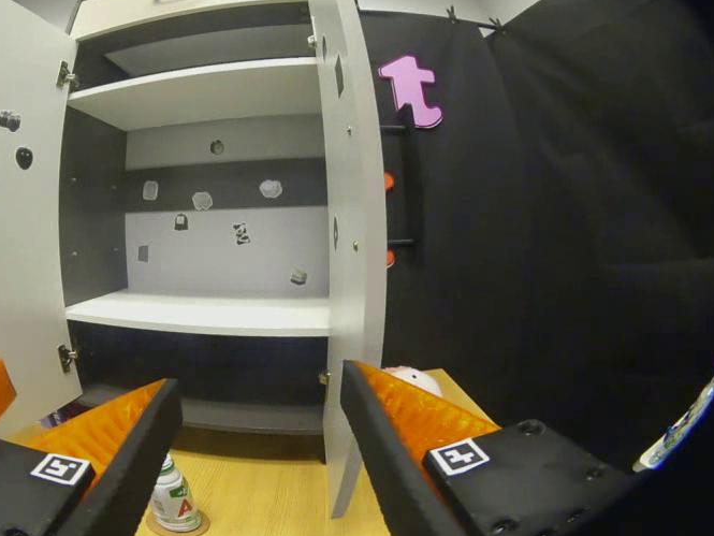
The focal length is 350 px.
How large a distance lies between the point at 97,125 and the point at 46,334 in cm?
50.7

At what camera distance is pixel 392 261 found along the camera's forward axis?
1024mm

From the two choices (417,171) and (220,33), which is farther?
(417,171)

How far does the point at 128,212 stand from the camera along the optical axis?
694 millimetres

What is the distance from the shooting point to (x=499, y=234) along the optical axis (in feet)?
3.544

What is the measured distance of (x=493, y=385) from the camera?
1.136m

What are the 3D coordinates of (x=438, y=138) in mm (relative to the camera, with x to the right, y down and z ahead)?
(287, -451, 1020)

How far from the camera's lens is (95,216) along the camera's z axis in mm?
544

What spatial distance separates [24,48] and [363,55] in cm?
52.7

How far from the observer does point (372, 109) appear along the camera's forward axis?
0.757 ft

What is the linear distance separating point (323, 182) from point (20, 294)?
0.680m

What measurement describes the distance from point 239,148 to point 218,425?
2.245 ft

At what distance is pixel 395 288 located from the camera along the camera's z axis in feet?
3.392

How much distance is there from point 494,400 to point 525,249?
0.611m

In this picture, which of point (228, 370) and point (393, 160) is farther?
point (393, 160)

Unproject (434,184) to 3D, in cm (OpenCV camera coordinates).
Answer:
(25.2, -28.1, 102.8)

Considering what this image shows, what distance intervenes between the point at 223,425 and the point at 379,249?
478 millimetres

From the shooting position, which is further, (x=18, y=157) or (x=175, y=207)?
(x=175, y=207)

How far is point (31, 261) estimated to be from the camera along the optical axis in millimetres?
346

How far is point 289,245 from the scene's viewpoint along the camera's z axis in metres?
0.792

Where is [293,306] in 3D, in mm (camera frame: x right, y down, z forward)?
(-115, 82, 629)

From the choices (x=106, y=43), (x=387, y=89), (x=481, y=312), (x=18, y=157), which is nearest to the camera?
(x=18, y=157)

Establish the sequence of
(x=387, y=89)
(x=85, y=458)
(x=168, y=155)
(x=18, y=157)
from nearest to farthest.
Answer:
(x=85, y=458)
(x=18, y=157)
(x=168, y=155)
(x=387, y=89)
